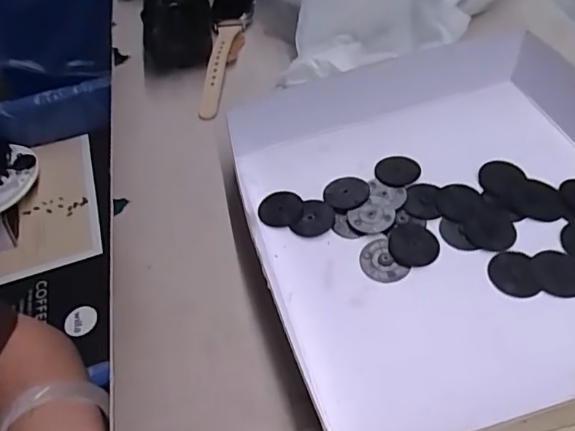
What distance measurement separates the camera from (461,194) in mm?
293

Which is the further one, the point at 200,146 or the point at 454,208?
the point at 200,146

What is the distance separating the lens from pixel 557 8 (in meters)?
0.410

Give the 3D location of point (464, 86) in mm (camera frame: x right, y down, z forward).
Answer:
(122, -89, 346)

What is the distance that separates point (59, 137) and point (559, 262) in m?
0.676

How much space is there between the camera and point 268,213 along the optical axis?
0.302 meters

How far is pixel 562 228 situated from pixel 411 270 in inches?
3.41

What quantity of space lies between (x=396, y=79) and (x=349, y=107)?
3.6cm

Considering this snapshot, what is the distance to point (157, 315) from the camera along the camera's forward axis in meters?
0.279

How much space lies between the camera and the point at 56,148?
0.725 meters

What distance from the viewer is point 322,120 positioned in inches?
13.59

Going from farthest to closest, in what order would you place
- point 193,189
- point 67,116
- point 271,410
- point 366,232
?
point 67,116 → point 193,189 → point 366,232 → point 271,410

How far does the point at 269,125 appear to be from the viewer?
0.348 meters

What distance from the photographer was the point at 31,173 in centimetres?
65.1

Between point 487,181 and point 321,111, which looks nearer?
point 487,181

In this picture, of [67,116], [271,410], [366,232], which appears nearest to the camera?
[271,410]

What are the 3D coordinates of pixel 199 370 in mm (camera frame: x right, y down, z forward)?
(-45, 78, 259)

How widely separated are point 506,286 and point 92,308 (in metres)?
0.446

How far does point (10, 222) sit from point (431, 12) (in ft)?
1.866

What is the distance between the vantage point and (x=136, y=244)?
301mm

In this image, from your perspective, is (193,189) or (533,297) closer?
(533,297)

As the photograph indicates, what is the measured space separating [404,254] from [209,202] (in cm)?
12.1

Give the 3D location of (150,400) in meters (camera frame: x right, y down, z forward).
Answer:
(-0.066, 0.090, 0.248)
